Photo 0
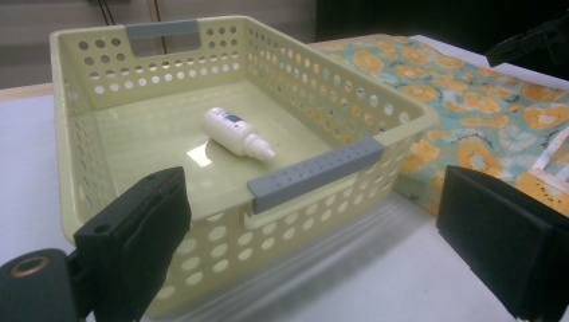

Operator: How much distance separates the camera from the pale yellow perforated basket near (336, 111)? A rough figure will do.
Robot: Close to 27 centimetres.
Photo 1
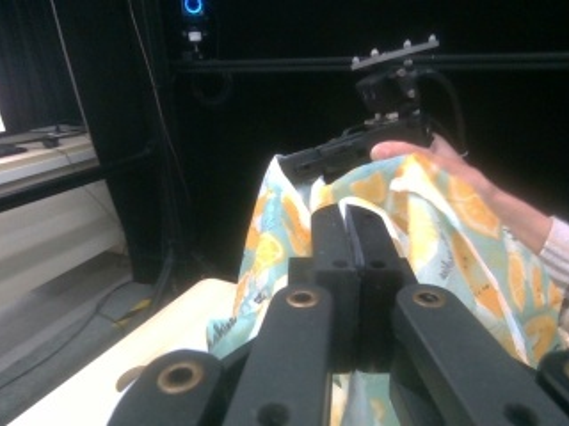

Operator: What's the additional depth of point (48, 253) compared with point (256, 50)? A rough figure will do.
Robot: Depth difference is 42 centimetres.
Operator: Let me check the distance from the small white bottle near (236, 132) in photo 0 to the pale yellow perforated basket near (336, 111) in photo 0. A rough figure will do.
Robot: roughly 9 centimetres
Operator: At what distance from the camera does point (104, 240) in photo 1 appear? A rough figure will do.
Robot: Roughly 177 centimetres from the viewpoint.
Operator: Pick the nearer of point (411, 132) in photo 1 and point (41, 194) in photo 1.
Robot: Point (411, 132) in photo 1 is nearer the lens.
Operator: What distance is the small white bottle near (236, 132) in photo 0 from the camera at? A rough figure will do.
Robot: Estimated at 26 centimetres.
